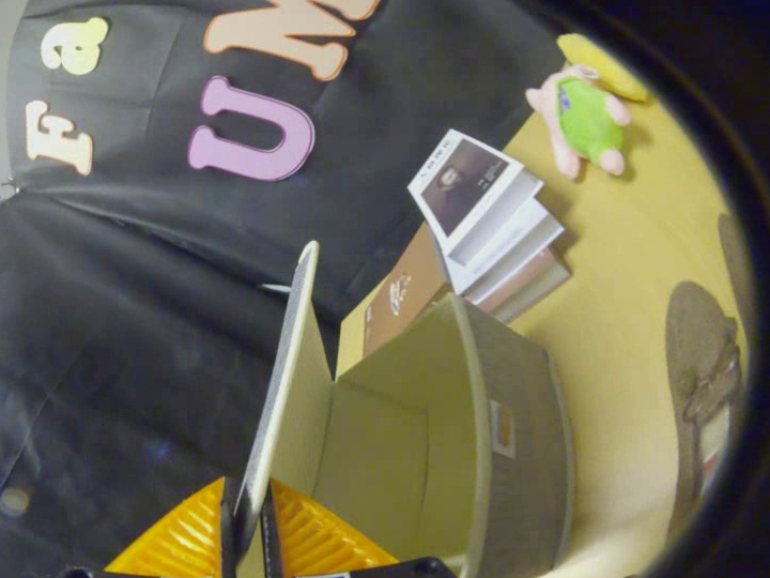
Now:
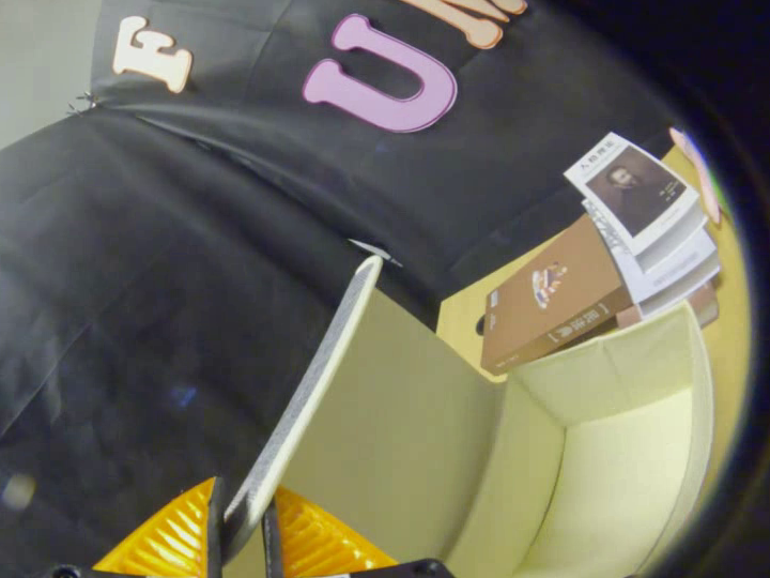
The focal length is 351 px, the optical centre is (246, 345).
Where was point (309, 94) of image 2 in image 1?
[194, 161]
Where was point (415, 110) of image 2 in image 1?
[283, 158]
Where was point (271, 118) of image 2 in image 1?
[167, 188]
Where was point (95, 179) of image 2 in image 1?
[32, 268]
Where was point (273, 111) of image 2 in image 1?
[168, 181]
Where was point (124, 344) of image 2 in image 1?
[80, 406]
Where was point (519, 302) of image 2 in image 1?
[382, 313]
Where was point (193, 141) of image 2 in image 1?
[108, 220]
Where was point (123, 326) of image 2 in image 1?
[77, 393]
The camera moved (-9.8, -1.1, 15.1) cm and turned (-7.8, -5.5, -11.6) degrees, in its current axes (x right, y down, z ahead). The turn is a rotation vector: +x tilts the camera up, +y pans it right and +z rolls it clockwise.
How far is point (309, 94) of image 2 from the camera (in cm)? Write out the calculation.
Match in image 1: (194, 161)
Lens distortion: too large to triangulate
Estimated depth ≈ 62.8 cm
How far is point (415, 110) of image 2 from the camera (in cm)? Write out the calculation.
Match in image 1: (283, 158)
Lens distortion: too large to triangulate
Estimated depth ≈ 53.4 cm
